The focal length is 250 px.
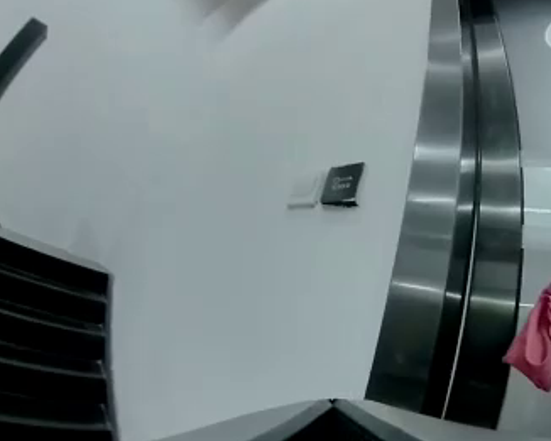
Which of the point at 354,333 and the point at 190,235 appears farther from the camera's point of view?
the point at 190,235

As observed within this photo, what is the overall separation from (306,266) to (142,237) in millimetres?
1081

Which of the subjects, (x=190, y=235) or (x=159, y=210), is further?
(x=159, y=210)

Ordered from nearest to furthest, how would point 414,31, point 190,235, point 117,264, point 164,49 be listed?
point 414,31, point 190,235, point 117,264, point 164,49

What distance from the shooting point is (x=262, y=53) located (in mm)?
1261

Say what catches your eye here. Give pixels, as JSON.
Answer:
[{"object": "cloth", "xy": [548, 332]}]

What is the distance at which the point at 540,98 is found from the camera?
0.420 metres

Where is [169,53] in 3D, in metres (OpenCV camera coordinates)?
(-1.065, -1.622, 2.333)

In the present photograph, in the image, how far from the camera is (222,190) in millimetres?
858

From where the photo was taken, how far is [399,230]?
0.362 m

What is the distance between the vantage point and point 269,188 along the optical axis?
2.209 feet

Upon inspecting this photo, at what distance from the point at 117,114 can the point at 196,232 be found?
83.02 inches

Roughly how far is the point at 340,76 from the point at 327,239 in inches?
19.77

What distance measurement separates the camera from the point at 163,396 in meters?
0.674

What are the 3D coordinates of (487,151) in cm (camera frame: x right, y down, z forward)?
(47.6, -18.3, 46.6)

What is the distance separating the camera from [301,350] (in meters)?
0.395

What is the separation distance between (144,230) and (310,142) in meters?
1.018

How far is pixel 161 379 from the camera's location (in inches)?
28.00
